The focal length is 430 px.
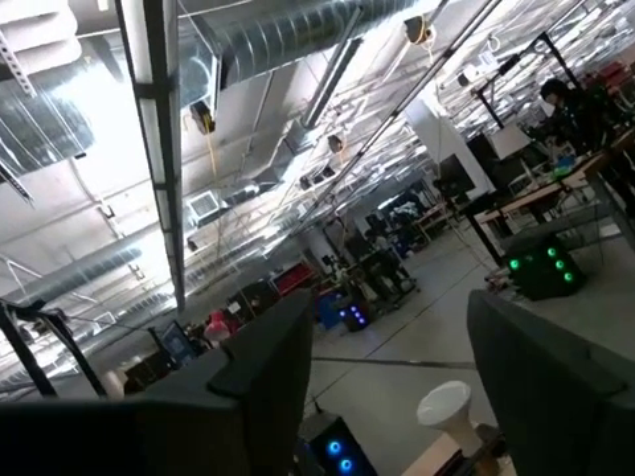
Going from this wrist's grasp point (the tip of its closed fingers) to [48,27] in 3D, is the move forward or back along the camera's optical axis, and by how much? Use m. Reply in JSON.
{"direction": "forward", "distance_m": 1.663}

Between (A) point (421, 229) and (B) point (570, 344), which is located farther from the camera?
(A) point (421, 229)

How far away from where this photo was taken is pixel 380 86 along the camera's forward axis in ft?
15.580

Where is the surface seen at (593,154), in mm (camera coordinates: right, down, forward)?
(1976, -603, 2894)

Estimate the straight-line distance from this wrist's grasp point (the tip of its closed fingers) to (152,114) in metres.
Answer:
2.208

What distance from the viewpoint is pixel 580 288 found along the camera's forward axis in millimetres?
3011

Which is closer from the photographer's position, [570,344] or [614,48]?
[570,344]

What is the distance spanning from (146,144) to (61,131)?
43.3cm

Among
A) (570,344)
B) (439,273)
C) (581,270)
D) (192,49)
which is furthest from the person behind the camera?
(439,273)

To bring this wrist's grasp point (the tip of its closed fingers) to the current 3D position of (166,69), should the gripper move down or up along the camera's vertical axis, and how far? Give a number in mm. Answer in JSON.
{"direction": "up", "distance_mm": 701}

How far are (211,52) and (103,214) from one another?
2264 millimetres

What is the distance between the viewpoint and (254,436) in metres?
0.064

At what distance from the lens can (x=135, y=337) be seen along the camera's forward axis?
4.687 metres

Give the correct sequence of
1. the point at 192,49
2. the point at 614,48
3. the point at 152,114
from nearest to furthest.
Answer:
the point at 152,114, the point at 192,49, the point at 614,48

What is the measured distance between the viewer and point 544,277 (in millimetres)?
3205

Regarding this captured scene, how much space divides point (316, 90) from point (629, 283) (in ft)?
10.198

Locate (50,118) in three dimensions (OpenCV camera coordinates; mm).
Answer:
(-1336, -604, 2273)

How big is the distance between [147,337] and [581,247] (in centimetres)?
430.5

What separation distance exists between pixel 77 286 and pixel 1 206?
1377 millimetres

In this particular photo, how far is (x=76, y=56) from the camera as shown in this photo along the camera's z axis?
198.8cm

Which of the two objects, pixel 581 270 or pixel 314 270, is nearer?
pixel 581 270

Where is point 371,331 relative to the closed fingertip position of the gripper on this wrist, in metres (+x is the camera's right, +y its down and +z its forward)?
(0.631, 1.100, 5.030)

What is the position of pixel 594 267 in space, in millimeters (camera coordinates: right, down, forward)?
(2163, 233, 3160)

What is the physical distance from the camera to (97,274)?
15.005 ft

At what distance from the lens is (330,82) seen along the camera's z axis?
3968 mm

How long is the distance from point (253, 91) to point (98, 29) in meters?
1.826

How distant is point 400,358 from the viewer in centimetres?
396.6
